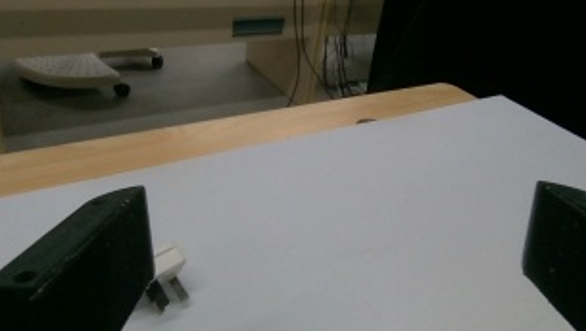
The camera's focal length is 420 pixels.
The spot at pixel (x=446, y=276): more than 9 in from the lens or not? Yes
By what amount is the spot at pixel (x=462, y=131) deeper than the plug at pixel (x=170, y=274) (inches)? 10.7 in
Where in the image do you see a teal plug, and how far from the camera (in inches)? Not found
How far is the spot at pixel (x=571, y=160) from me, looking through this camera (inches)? 20.2 in
